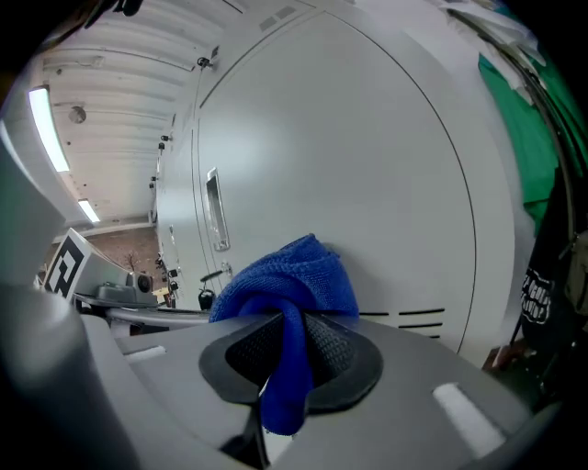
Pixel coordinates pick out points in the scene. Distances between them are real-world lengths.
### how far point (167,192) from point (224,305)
0.458 metres

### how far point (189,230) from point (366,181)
0.287 metres

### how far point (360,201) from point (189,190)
0.273 metres

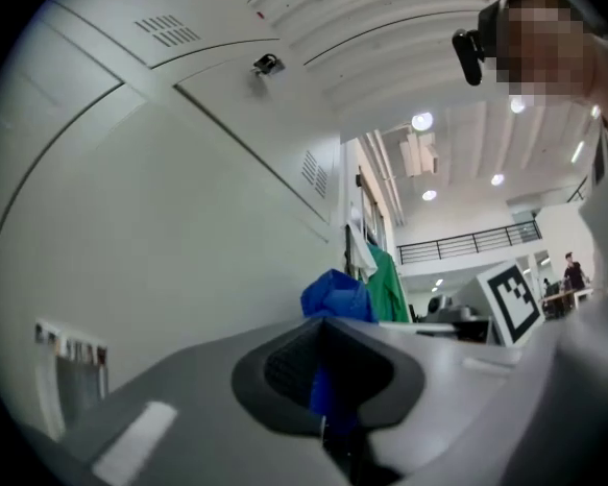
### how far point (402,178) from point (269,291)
5.528 metres

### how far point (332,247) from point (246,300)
0.168 metres

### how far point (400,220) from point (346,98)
5.606 metres

